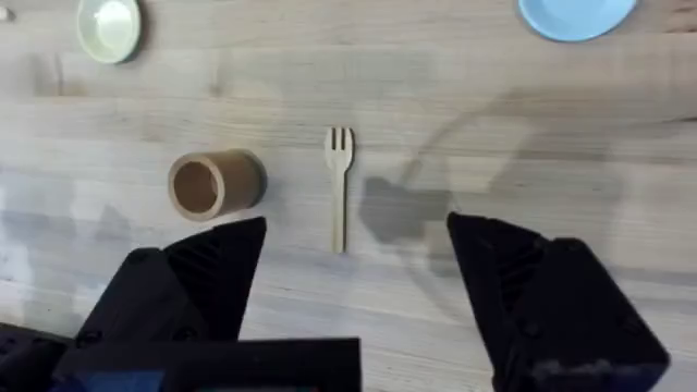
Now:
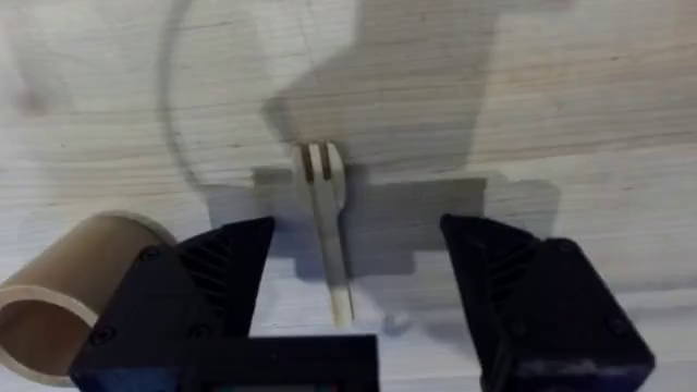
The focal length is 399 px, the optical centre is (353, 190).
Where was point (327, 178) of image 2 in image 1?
[342, 149]
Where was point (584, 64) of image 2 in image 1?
[488, 103]
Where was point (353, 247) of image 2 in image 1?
[352, 197]
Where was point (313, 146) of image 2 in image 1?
[338, 129]
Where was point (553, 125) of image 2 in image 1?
[472, 136]
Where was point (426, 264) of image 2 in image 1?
[394, 216]
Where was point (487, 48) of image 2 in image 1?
[435, 88]
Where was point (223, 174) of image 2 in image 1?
[292, 140]
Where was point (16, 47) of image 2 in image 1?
[220, 65]
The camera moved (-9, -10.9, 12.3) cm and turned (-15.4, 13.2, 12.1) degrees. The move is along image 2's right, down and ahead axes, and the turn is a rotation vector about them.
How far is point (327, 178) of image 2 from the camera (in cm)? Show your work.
Match in image 1: (342, 149)
Lens distortion: small
Without the rotation = (342, 149) rotated by (15.4, -13.2, -12.1) degrees = (222, 45)
Shift in y = 45 - 178 = -133 px
Pixels from centre = 45 - 190 = -145 px
Depth = (focal length * move down - pixels from centre * move ahead) / shift = (399 * (-10.9) - (-145) * 12.3) / (-133) = (-4349.1 - (-1783.5)) / (-133) = -2565.6 / (-133) = 19.3 cm
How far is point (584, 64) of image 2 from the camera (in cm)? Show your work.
Match in image 1: (488, 103)
Lens distortion: small
Without the rotation = (488, 103) rotated by (15.4, -13.2, -12.1) degrees = (367, -31)
Shift in x = 367 - 584 = -217 px
Pixels from centre = 367 - 353 = 14 px
Depth = (focal length * move right - pixels from centre * move ahead) / shift = (399 * (-9) - 14 * 12.3) / (-217) = (-3591 - 172.2) / (-217) = -3763.2 / (-217) = 17.3 cm
